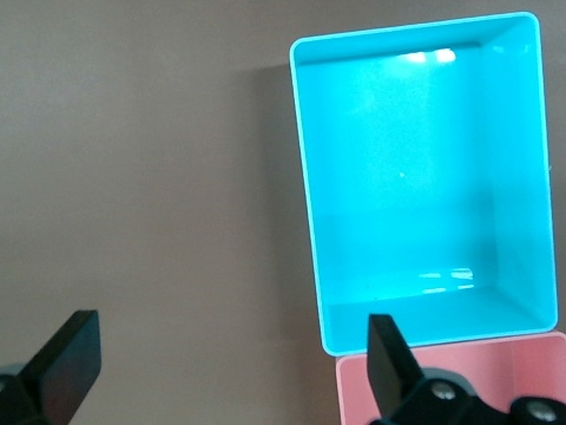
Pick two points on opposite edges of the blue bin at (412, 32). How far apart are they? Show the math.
Actual size ≈ 24.8 cm
Opposite edges: (307, 198), (548, 170)
Apparent size = √((548 - 307)² + (198 - 170)²) = 243 px
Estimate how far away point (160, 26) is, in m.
0.534
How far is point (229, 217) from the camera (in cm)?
55.3
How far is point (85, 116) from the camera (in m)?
0.544
